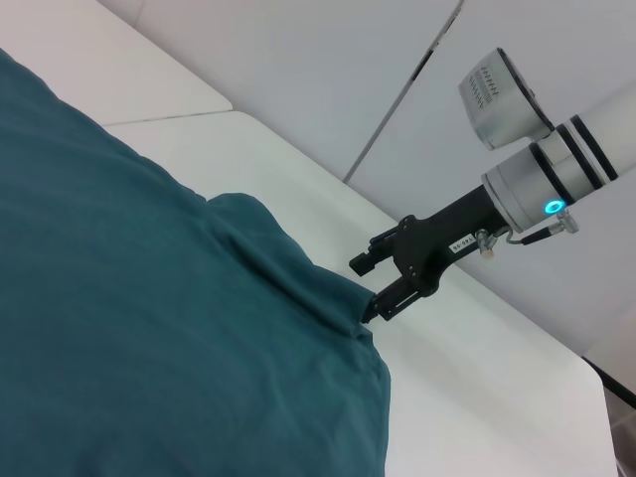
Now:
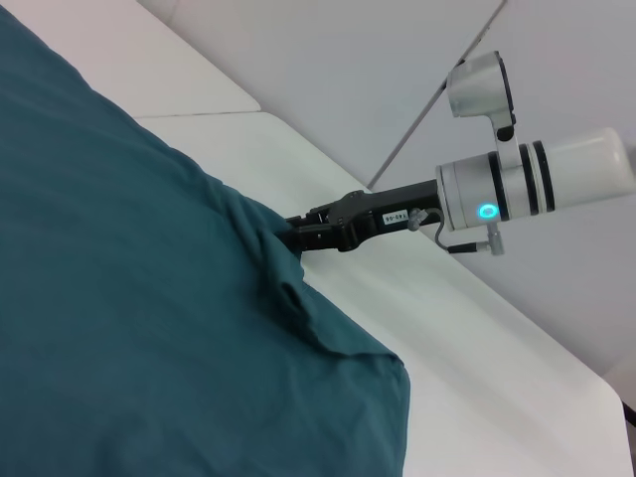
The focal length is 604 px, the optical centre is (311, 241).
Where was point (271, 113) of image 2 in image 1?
[244, 111]
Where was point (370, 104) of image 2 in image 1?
[342, 99]
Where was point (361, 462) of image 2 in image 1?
[346, 461]
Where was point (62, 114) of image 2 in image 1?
[30, 129]
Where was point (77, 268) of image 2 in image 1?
[54, 288]
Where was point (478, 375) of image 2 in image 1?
[459, 363]
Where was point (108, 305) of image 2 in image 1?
[88, 323]
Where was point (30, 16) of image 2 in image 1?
out of view
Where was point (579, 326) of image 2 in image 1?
[557, 307]
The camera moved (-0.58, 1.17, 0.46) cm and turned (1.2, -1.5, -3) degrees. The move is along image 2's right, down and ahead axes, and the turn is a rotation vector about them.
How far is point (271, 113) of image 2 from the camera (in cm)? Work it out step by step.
In image 1: (244, 111)
Lens distortion: small
Corrected for the turn = (244, 111) rotated by (-1.2, 1.5, 3) degrees = (267, 122)
Parallax in y = 122 - 113 = 9 px, too small to triangulate
Depth by eye ≈ 86.0 cm
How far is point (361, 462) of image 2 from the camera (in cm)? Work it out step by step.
In image 1: (346, 461)
Lens distortion: small
Corrected for the turn = (346, 461) rotated by (-1.2, 1.5, 3) degrees = (350, 478)
Parallax in y = 478 - 462 = 16 px
Pixels from centre = 478 - 241 = 237 px
Depth = (focal length * move down - pixels from centre * move ahead) / parallax = (604 * 1.17 - 237 * 0.46) / 16 = (706.68 - 109.02) / 16 = 597.66 / 16 = 37.4 cm
